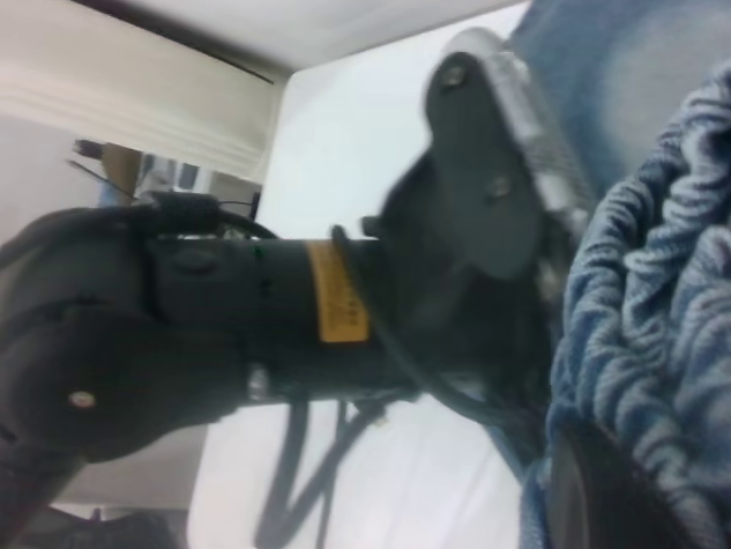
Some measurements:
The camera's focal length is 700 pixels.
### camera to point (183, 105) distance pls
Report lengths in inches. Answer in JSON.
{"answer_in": 36.6}

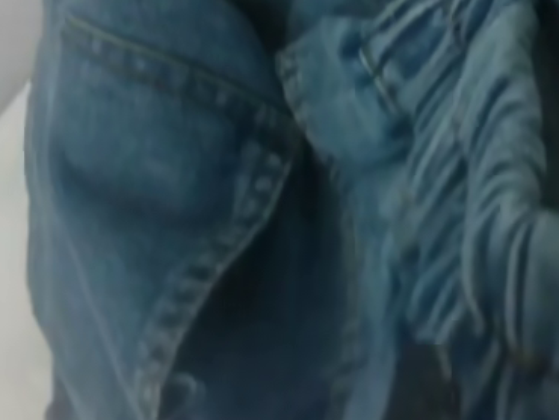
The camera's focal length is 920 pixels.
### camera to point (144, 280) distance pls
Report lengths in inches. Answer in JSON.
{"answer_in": 10.3}

